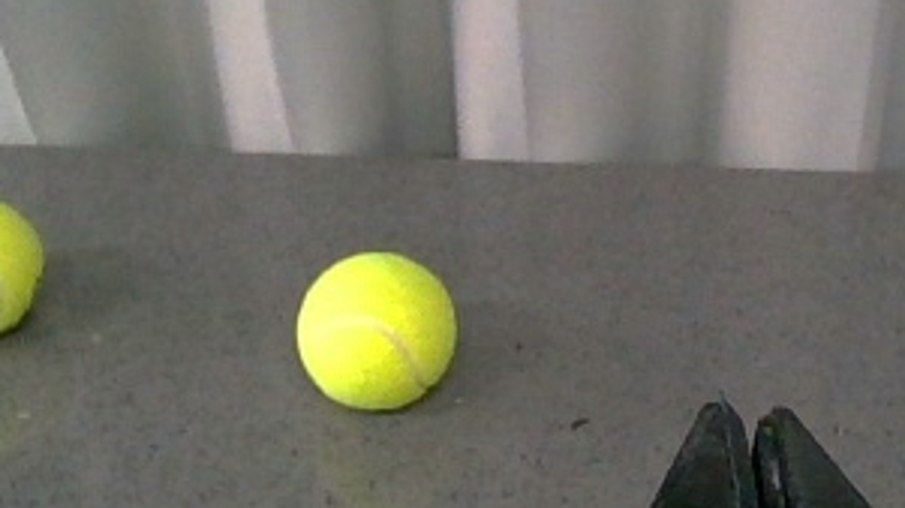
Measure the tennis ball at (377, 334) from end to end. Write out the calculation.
True size: about 6.6 cm
Opposite edges: (377, 254), (377, 410)
Size in the image = 410 - 254 = 156 px
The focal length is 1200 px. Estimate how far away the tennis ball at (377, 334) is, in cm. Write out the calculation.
Distance = focal length * true size / size in the image = 1200 * 6.6 / 156 = 50.8 cm
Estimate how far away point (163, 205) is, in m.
0.667
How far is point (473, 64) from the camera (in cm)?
69.6
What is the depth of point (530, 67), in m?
0.681
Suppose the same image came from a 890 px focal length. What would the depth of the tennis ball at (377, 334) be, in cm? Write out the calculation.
Distance = focal length * true size / size in the image = 890 * 6.6 / 156 = 37.7 cm
